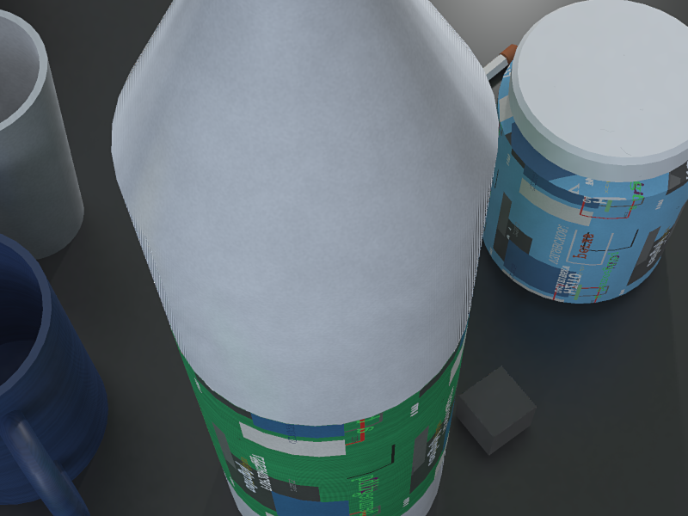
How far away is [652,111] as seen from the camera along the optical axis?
1.328ft

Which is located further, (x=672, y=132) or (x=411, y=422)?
(x=672, y=132)

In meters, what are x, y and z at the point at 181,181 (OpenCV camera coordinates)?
(-0.033, -0.016, 0.230)

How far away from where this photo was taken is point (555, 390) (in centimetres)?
47.2

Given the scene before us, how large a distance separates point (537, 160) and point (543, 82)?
0.028m

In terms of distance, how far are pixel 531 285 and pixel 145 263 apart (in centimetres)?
17.1

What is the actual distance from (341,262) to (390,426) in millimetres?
99

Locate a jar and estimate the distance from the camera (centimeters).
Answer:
[590,150], 39.7 centimeters

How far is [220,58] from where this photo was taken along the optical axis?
0.211 m

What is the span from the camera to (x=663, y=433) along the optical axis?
462 millimetres

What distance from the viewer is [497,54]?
1.830ft

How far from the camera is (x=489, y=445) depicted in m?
0.450

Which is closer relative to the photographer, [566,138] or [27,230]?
[566,138]

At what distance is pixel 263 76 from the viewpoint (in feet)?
0.685

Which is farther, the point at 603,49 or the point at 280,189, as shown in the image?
the point at 603,49

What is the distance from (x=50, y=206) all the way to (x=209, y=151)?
0.272 metres

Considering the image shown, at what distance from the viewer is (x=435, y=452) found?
1.253ft

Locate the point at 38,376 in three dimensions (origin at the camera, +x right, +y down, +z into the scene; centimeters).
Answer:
(-10.5, 4.1, 38.7)
